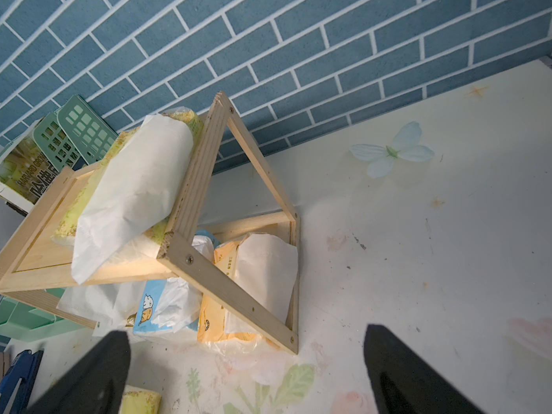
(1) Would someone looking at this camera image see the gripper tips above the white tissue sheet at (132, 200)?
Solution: No
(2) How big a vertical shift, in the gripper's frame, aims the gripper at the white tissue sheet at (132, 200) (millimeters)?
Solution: Up 4 millimeters
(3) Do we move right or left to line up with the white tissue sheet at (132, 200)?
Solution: Left
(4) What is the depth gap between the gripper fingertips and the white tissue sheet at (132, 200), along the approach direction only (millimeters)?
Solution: 87 millimeters
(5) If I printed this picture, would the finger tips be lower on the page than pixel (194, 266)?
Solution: Yes
